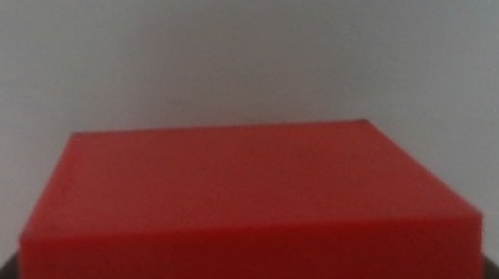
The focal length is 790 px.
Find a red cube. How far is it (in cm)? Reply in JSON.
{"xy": [250, 258], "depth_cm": 8.9}
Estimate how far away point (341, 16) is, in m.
0.151
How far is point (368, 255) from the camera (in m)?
0.091
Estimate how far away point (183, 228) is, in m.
0.089
